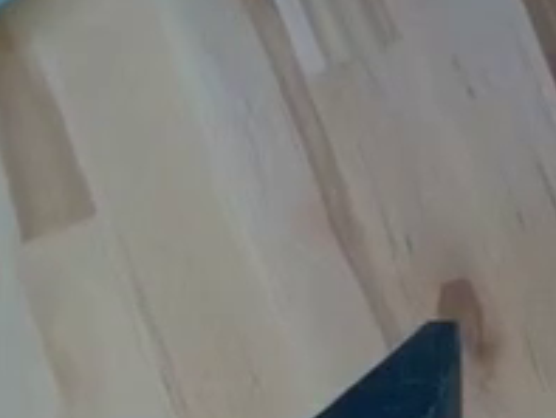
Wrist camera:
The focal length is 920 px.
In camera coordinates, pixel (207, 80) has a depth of 14.5 in.
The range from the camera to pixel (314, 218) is 14.0 in.
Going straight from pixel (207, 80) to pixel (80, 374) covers 4.9 in.
